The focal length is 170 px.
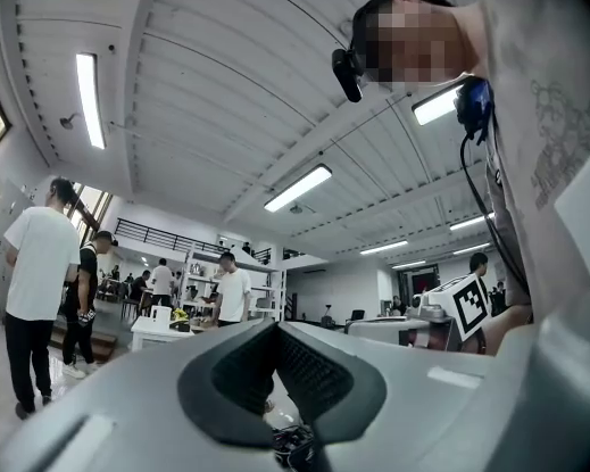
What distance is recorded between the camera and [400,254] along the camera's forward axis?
217.10 inches

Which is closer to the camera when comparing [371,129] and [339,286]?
[371,129]

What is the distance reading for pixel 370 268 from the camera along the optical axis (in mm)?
5336

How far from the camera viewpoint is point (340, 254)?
18.143 ft

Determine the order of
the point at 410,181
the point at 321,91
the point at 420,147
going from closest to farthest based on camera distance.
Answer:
1. the point at 321,91
2. the point at 420,147
3. the point at 410,181

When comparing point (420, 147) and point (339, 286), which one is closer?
point (420, 147)

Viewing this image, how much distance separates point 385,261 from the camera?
571.3 cm

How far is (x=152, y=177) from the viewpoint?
231.1cm

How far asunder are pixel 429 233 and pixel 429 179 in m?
2.367

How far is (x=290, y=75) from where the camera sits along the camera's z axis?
3.873 ft

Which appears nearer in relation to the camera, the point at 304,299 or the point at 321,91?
the point at 321,91

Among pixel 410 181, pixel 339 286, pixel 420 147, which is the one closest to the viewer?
pixel 420 147

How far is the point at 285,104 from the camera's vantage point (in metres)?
1.443

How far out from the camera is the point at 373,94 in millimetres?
1229

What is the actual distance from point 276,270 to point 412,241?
148.71 inches

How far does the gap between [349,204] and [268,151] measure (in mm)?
1849

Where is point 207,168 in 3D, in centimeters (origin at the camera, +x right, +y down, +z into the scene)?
(-130.0, -102.4, 226.9)

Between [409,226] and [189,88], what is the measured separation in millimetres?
4972

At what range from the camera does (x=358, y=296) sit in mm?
5395

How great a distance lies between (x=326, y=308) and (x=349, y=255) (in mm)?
2129

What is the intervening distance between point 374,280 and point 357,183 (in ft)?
12.248

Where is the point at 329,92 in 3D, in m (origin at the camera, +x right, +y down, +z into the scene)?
(0.357, -1.344, 1.336)

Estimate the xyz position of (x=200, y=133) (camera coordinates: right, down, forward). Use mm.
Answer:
(-1107, -1248, 1684)
